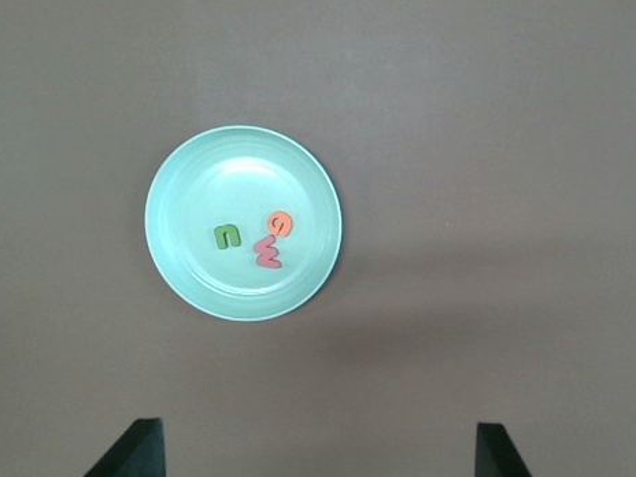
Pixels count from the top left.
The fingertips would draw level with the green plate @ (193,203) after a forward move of 39.7 centimeters.
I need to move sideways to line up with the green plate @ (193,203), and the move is 15.8 centimeters to the left.
